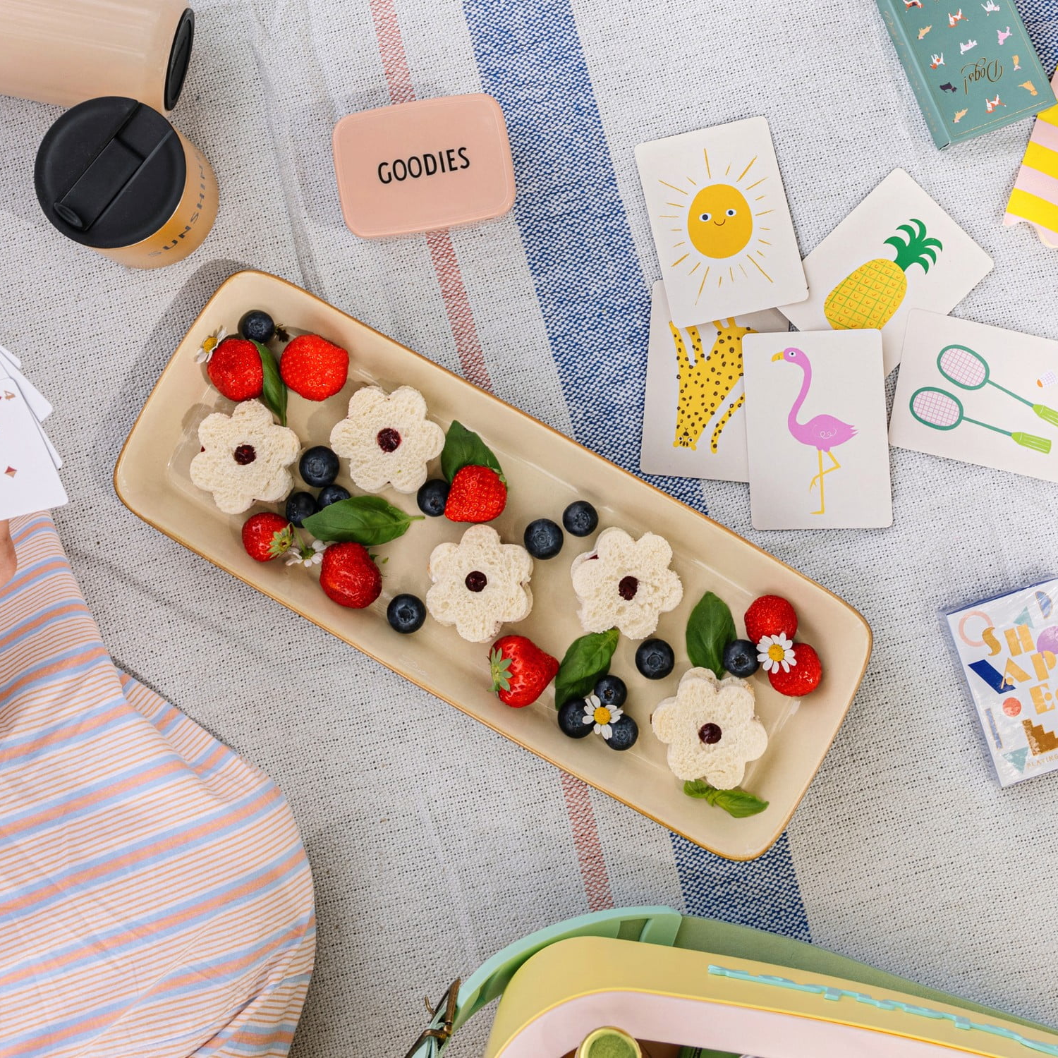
Can you estimate how wide the cream rectangular serving tray actually is? Spell it out.
Answer:
one hundred thirty-nine millimetres
Can you estimate how wide the flashcard with pink flamingo at 817,430 actually is? Spell it out.
Answer:
seventy-one millimetres
how long is the flashcard with pink flamingo at 817,430
Spell it out.
Answer:
ninety-nine millimetres
Need the cream rectangular serving tray's length. Spell it out.
Answer:
three hundred seventy-two millimetres
From this vantage point, how far off is the cream rectangular serving tray? Spell it out.
Answer:
five hundred seventy-six millimetres
